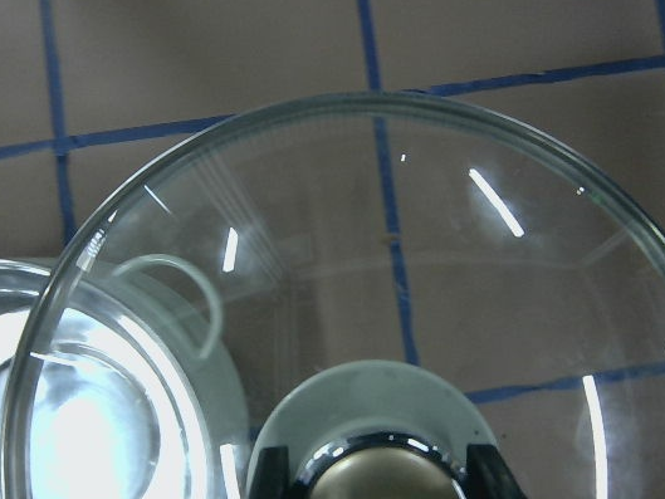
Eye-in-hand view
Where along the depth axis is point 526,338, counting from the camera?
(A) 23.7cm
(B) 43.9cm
(B) 43.9cm

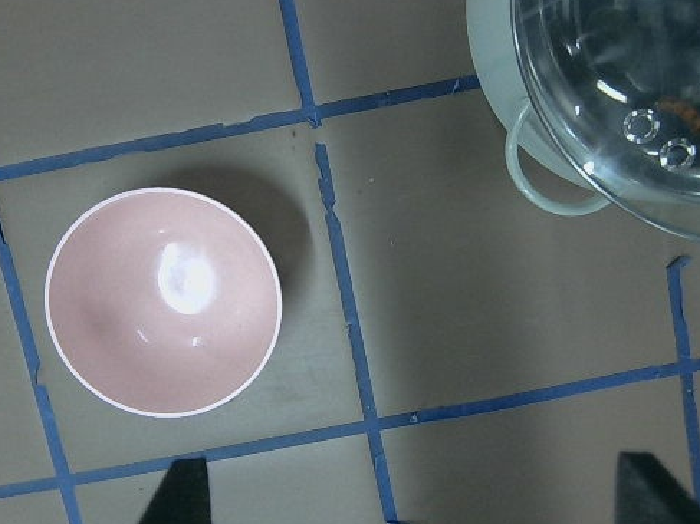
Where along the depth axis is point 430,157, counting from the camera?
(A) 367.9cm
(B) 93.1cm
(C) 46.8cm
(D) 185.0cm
(C) 46.8cm

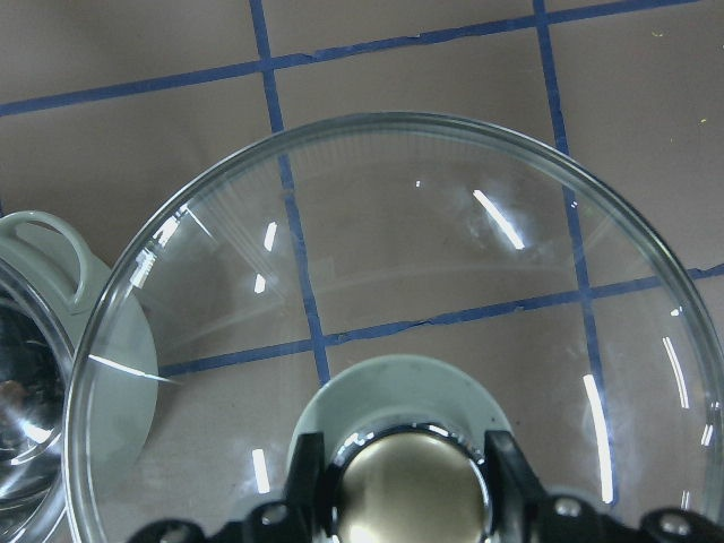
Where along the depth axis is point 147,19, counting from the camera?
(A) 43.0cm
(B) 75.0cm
(A) 43.0cm

